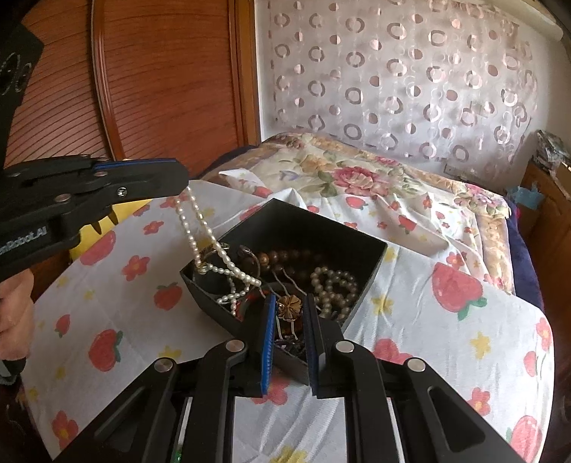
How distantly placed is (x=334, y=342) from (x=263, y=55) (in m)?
2.31

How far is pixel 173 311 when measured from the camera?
207mm

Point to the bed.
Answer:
(423, 186)

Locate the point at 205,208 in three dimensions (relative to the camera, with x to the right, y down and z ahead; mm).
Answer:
(-123, -37, 345)

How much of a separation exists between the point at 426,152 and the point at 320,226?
1.85 metres

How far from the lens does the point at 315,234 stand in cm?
22.9

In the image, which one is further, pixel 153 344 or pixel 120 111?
pixel 120 111

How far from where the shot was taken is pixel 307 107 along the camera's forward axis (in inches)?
72.39

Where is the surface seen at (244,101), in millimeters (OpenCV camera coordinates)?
(-224, -718, 1127)

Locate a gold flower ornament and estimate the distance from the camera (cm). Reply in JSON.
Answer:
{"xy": [289, 305], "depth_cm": 12.4}

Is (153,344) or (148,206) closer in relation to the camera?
(153,344)

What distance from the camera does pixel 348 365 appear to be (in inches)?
2.66

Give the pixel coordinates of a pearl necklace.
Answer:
(200, 231)

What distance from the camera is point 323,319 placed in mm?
96

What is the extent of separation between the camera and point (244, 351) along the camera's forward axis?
7.3cm

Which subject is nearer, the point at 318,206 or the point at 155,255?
the point at 155,255

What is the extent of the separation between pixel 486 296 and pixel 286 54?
2.15m

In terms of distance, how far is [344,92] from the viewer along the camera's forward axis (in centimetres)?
160.7

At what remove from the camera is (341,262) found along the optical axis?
224mm

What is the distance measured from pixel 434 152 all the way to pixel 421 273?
1797mm
